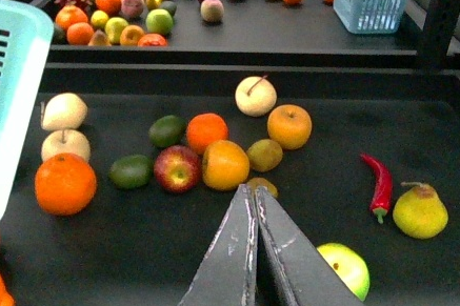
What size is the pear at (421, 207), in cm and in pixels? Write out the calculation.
Real span ~ 8.4 cm
Endpoints: (421, 182), (421, 239)
Span in the image = 239 - 182 = 57 px
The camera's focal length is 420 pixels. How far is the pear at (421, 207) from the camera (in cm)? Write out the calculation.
Depth = focal length * real span / span in the image = 420 * 8.4 / 57 = 61.9 cm
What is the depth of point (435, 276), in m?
0.578
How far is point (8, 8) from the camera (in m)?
0.458
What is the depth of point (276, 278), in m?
0.076
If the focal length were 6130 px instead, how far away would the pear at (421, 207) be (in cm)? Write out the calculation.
Depth = focal length * real span / span in the image = 6130 * 8.4 / 57 = 903.4 cm
